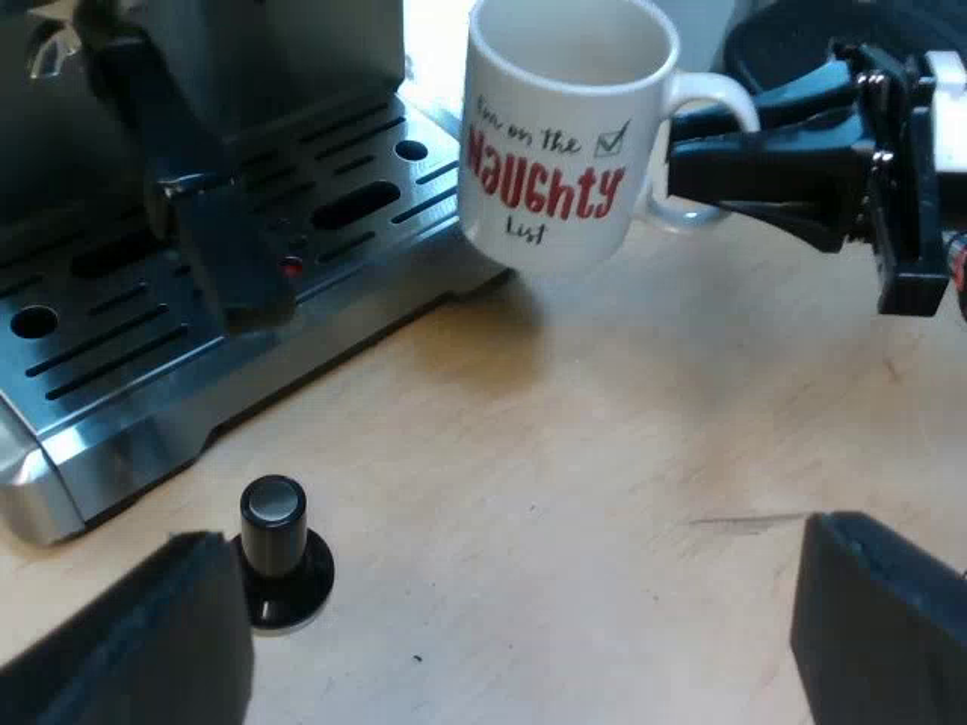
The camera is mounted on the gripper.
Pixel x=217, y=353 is 0.05 meters above the work surface.
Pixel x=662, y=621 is 0.00 meters above the work surface.
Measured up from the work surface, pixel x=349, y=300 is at 0.05 meters.
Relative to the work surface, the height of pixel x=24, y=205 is 0.07 meters.
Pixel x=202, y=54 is 0.11 meters above the work surface.
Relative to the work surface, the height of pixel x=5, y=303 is 0.06 meters.
